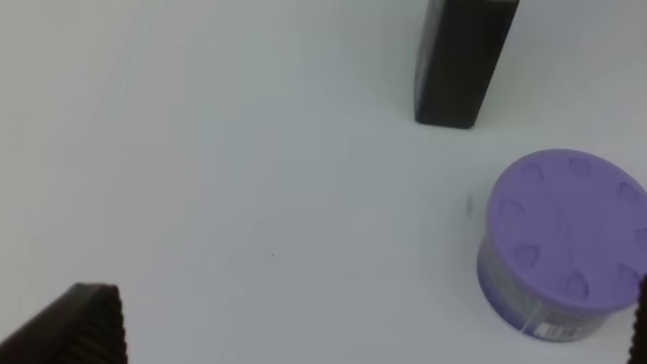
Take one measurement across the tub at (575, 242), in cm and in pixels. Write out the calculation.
Actual span ~ 8.5 cm
Edge pixels: (500, 316), (625, 173)
Span in the image = sqrt((625 - 500)**2 + (316 - 173)**2) = 190 px
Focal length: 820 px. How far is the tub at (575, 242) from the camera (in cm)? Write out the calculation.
Depth = focal length * actual span / span in the image = 820 * 8.5 / 190 = 36.7 cm
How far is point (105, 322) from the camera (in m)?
0.113
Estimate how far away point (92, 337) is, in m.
0.108
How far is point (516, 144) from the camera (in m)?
0.441
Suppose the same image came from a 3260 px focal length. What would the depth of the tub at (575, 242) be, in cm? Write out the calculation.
Depth = focal length * actual span / span in the image = 3260 * 8.5 / 190 = 145.8 cm
